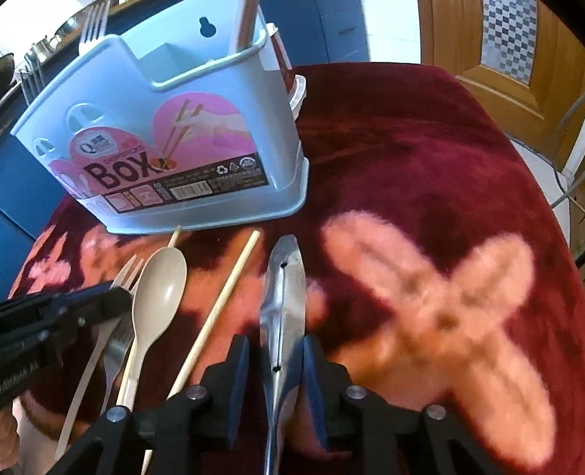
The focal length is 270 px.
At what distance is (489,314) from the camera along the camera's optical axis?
4.29 inches

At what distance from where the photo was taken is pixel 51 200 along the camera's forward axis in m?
0.45

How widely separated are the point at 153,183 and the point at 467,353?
196 millimetres

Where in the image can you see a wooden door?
[505,43]

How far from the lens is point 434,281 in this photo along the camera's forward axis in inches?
5.04

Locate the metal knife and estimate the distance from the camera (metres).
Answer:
(283,286), 0.126 metres

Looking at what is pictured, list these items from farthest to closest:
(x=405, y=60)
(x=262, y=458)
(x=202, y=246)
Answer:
1. (x=405, y=60)
2. (x=202, y=246)
3. (x=262, y=458)

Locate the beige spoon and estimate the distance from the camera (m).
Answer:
(156, 294), 0.143 m

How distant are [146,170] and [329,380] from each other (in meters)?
0.14

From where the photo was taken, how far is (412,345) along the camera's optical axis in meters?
0.11

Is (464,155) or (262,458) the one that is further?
(464,155)

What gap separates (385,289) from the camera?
130mm

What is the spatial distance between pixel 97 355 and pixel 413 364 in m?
0.19

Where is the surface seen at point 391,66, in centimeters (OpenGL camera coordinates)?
(13.8, 23.7, -29.8)

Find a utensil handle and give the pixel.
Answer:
[248, 8]

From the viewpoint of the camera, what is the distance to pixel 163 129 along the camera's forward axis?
117mm

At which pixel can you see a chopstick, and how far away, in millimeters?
(225,294), 140 millimeters

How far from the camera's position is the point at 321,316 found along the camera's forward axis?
0.12m

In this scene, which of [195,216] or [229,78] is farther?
[195,216]

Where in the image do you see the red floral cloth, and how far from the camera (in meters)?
(426, 167), 0.177 meters

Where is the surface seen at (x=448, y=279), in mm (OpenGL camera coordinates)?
(84, -20, -127)

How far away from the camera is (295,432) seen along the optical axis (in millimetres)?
92

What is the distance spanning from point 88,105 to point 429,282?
20.1 centimetres
